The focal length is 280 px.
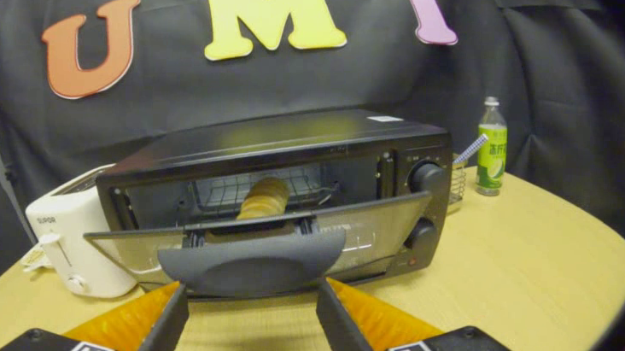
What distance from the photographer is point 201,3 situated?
0.53 metres

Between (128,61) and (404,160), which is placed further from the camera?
(128,61)

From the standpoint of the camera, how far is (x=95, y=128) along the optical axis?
19.69 inches

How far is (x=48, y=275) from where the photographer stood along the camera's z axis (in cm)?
27.6

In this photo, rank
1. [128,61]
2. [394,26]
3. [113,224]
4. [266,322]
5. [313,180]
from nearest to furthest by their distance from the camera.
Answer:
[113,224] → [266,322] → [313,180] → [128,61] → [394,26]

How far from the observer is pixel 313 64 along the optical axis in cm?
60.4

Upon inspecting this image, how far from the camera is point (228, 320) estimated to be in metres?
0.24

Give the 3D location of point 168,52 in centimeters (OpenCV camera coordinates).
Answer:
(-31.3, -33.4, 52.5)

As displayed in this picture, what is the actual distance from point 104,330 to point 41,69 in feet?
2.69

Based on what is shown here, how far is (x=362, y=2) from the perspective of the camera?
24.15 inches

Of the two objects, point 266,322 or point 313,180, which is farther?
point 313,180

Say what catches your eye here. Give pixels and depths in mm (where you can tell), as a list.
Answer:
- handle (252,264)
- toaster (71,239): 212 mm
- thin wire rack (231,190)
- bottle (493,155): 451 mm
- oven (290,150): 212 mm
- tabletop (522,268)

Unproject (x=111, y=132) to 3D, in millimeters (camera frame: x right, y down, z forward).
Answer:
(-451, -120, 513)

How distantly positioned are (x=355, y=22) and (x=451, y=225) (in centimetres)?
58.0

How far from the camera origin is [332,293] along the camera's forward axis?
13.1 cm

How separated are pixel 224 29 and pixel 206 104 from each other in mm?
222

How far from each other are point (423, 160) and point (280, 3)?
1.994ft

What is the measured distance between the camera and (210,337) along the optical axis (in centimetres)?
21.4
